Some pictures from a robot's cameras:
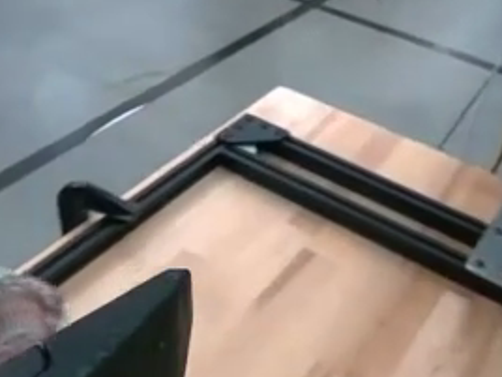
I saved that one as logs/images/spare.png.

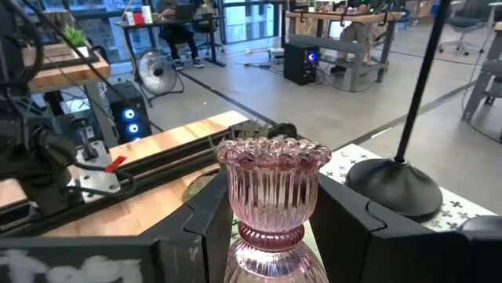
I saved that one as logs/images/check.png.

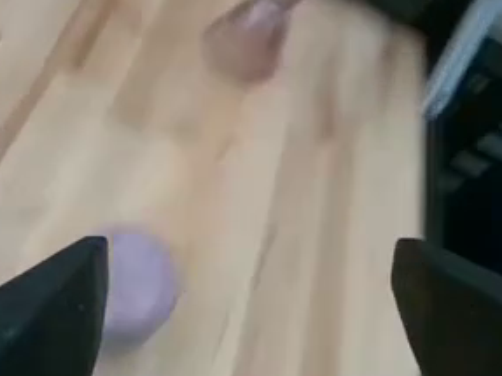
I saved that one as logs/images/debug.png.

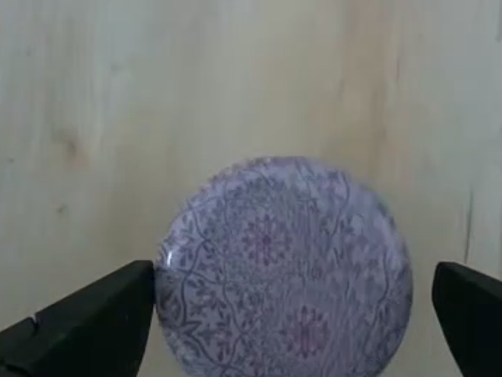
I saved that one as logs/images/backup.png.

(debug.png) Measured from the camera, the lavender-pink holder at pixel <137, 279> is 11.7 inches away.
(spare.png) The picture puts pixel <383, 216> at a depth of 23.2 inches.
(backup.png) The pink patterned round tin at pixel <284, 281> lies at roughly 4.1 inches from the camera.
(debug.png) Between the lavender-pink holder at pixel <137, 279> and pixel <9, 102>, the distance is 6.0 inches.
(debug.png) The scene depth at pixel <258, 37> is 18.1 inches.
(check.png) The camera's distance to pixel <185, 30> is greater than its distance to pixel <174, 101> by 26.2 inches.
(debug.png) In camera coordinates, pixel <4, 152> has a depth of 13.3 inches.
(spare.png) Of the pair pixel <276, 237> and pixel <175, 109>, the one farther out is pixel <175, 109>.
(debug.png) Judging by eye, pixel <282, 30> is 18.1 inches from the camera.
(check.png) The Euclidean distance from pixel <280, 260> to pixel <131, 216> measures 13.5 inches.
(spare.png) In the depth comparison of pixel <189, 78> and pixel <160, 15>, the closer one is pixel <189, 78>.
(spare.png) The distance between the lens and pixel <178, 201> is 24.6 inches.
